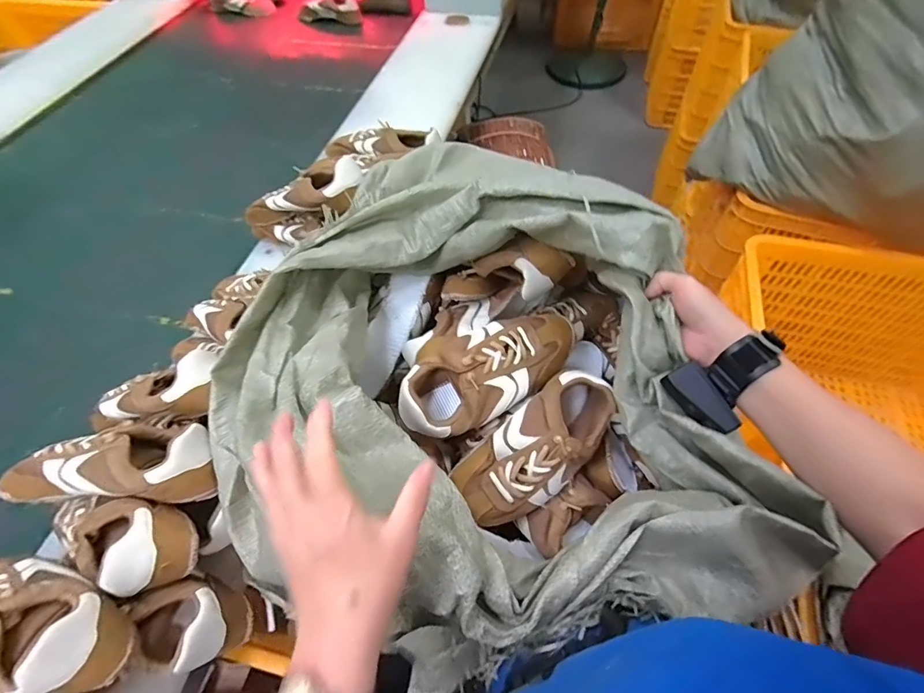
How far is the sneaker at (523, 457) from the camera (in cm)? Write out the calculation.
Edges: (471, 513), (610, 387)
Physical size parallel to the image plane ≈ 20.4 cm
Apparent size = √((610 − 471)² + (513 − 387)²) = 188 px
Focal length ≈ 450 px
Depth = focal length × physical size / apparent size = 450 × 20.4 / 188 = 48.8 cm
